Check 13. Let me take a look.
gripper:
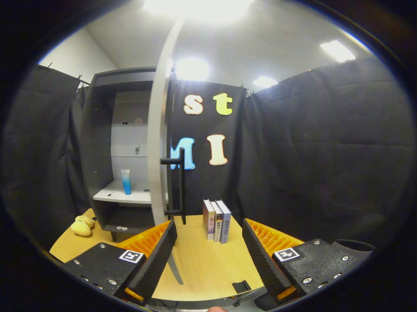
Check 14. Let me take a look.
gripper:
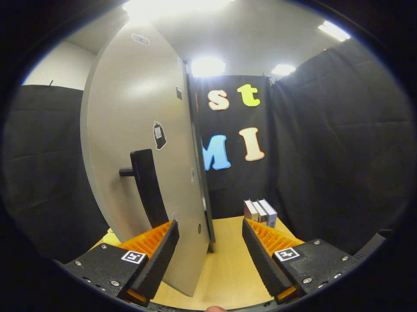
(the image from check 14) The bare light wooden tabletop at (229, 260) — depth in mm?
446 millimeters
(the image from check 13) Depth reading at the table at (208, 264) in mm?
445 millimeters
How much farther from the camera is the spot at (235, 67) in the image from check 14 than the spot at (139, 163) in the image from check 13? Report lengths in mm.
893 millimeters
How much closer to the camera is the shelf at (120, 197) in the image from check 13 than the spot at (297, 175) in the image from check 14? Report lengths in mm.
360 millimeters
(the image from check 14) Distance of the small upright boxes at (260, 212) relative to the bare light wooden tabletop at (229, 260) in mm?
289 millimeters
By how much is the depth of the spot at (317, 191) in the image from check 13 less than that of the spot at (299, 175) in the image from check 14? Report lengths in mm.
239 millimeters
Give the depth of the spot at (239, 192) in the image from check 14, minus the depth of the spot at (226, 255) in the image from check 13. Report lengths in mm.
511 millimeters
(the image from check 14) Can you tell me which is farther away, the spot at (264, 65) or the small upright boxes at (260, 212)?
the spot at (264, 65)
